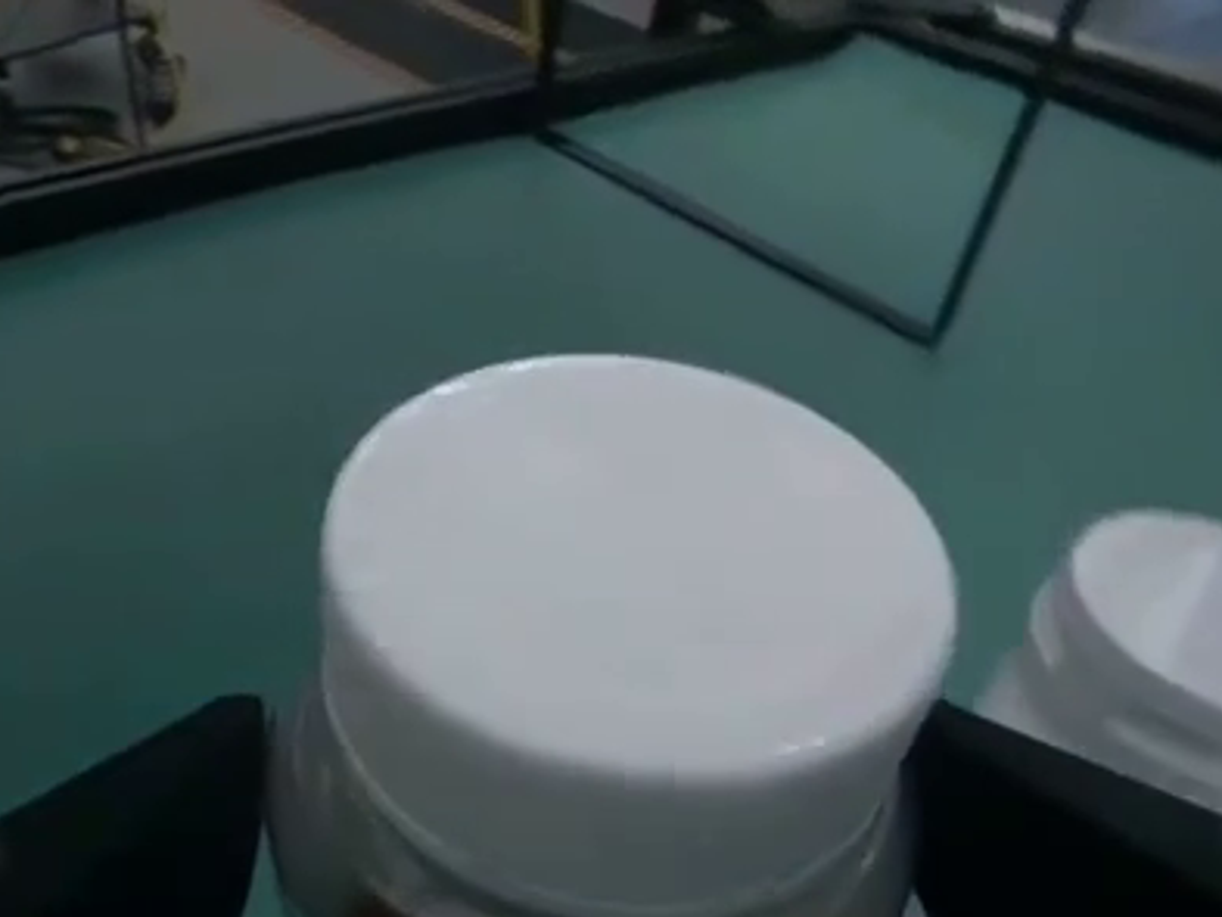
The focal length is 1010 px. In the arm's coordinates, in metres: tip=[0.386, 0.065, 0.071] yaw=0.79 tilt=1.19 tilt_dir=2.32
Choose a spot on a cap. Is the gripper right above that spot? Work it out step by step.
Cap: at (617, 592)
Where the gripper would land: (577, 744)
Error right in the image ≈ -0.003 m
Error up in the image ≈ -0.013 m (as if seen from straight overhead; perspective puts the point's pixel above the landing spot)
Image right, in the arm's axes = (cos(yaw), sin(yaw)) = (cos(0.79), sin(0.79)) = (0.704, 0.710)
Image up, in the arm's axes = (-sin(yaw), cos(yaw)) = (-0.710, 0.704)
Move = error right × image right + error up × image up = -0.003 × (0.704, 0.710) + (-0.013) × (-0.710, 0.704) = (0.007, -0.011) m
Goal = tip + move = (0.386, 0.065) + (0.007, -0.011) = (0.393, 0.054) m
Length of the move = √(0.007² + (-0.011)²) = 0.013 m
Lined up (within 0.02 m)? 0.013 < 0.02, so yes
